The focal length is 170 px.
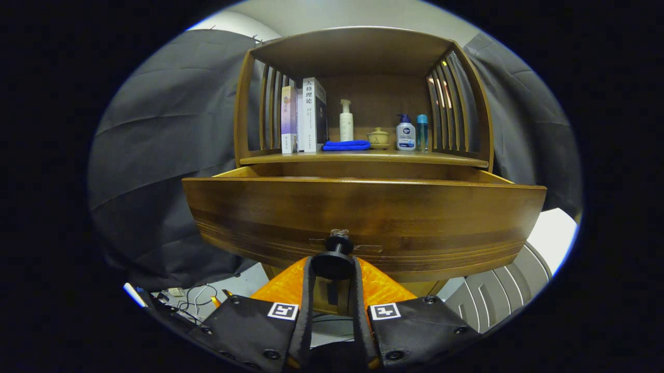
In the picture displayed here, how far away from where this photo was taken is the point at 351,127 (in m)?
0.51

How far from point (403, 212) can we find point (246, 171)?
336 millimetres

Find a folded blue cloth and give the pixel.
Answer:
(346,146)

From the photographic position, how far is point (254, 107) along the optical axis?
80.5 cm

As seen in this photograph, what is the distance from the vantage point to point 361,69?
46.4 cm

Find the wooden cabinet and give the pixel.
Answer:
(363, 51)

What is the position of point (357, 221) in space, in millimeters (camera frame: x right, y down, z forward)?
(18, 29, 150)

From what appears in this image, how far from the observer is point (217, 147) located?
2.383 feet

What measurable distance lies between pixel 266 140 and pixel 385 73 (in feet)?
1.77

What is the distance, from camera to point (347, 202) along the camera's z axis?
14.4 cm

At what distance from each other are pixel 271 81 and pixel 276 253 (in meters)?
0.56

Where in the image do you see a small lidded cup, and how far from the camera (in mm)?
(378, 138), 505 mm

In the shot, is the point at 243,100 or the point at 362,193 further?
the point at 243,100

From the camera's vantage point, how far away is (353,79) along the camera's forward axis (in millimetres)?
526

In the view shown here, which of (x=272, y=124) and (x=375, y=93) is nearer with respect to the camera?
(x=272, y=124)

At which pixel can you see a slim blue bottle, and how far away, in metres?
[422,131], 0.473 metres

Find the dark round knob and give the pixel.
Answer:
[332, 262]

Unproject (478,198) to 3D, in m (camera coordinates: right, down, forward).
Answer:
(0.138, 0.005, 0.124)

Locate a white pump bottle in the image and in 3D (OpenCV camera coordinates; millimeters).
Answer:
(346, 122), at (31, -260, 499)

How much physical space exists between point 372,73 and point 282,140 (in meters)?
0.47

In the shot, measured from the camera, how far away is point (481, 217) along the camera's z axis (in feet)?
0.42

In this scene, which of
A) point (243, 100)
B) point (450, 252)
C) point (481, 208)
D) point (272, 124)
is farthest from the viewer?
point (272, 124)

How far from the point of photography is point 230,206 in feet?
0.57
